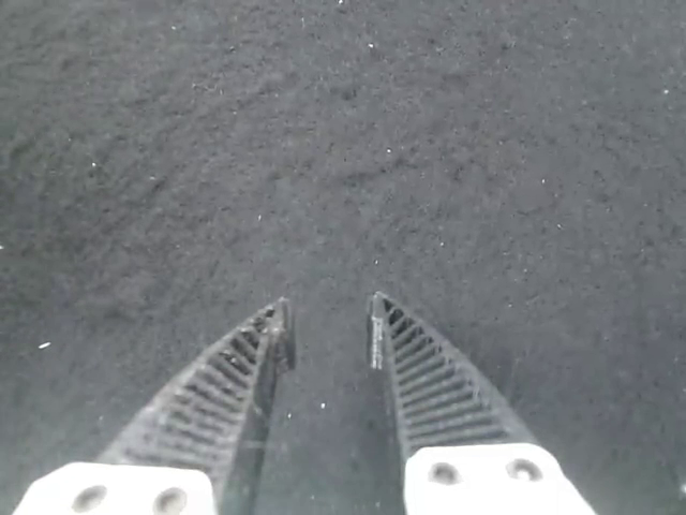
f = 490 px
Looking through the camera, point [481, 167] is about 184 mm away.
The distance between the camera and point [482, 309] comes out to 170 mm.
The depth at point [450, 68] is 194 mm.
The Euclidean distance from point [450, 68] to point [611, 443] measures 147 mm.
The camera sees point [540, 209] at a depth of 182 mm.
Of point [611, 443] and point [674, 56], the one sitting further away is point [674, 56].
The estimated distance from point [297, 166] to point [482, 309] is 84 mm.
